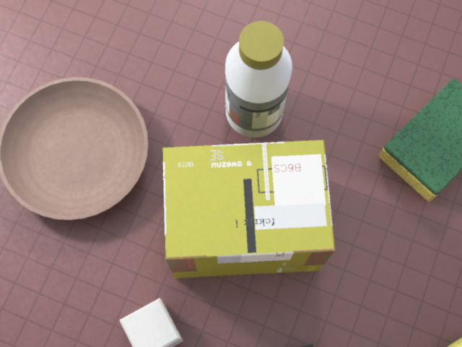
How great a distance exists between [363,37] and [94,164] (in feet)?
0.834

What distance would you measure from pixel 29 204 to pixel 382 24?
334 millimetres

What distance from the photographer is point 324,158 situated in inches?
18.54

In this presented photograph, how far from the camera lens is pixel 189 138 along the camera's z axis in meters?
0.564

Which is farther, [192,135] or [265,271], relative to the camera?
[192,135]

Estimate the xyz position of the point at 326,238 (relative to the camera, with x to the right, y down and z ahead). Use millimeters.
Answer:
(64, 43, 454)

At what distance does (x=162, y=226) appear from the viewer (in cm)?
54.2

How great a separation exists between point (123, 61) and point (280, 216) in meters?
0.217

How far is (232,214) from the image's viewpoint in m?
0.459

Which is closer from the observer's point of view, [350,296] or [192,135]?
[350,296]

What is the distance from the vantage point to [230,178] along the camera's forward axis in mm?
466

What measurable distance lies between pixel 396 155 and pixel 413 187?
34 mm

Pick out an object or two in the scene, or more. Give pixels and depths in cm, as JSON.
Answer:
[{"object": "bowl", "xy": [72, 148], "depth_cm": 55.6}, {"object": "bottle", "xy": [257, 80], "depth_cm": 47.3}]

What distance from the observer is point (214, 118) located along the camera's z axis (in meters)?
0.569

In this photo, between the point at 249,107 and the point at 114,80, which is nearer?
the point at 249,107

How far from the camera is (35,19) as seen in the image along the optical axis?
1.953 feet

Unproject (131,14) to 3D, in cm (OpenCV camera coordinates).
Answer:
(-8.8, -13.9, 59.7)

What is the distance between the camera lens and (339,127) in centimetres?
56.7
